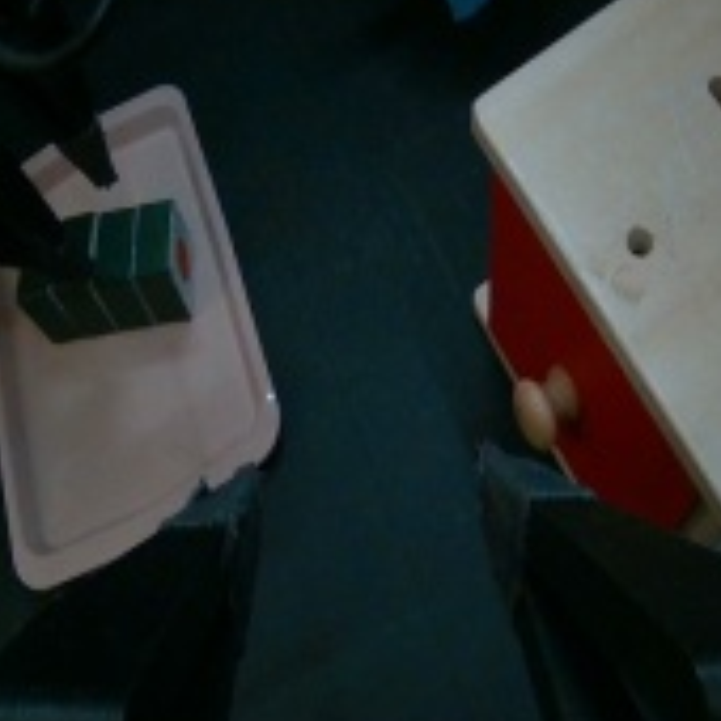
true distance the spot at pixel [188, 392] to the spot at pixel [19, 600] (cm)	11.3
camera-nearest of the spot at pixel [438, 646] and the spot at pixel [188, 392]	spot at pixel [438, 646]
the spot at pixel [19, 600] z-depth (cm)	31.9
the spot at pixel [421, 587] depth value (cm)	29.6
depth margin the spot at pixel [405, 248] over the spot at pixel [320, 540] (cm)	5.6
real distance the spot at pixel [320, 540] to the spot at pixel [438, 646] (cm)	6.5
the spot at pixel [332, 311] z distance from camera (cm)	35.6
